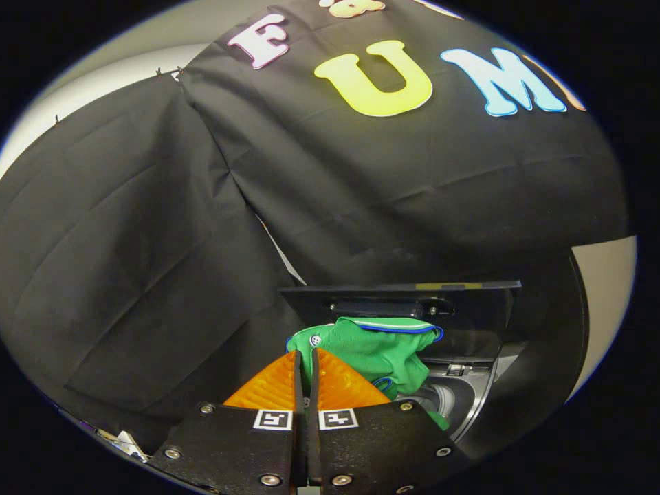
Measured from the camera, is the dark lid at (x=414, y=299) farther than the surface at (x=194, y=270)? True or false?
False.

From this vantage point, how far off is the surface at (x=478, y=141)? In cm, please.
It's about 48.8 centimeters away.

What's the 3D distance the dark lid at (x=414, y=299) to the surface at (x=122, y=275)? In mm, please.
It's about 764 millimeters.

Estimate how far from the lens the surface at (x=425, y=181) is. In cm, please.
I'd say 62.2 centimeters.

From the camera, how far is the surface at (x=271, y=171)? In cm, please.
Around 72.4 centimeters.

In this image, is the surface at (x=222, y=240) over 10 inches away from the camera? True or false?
True.

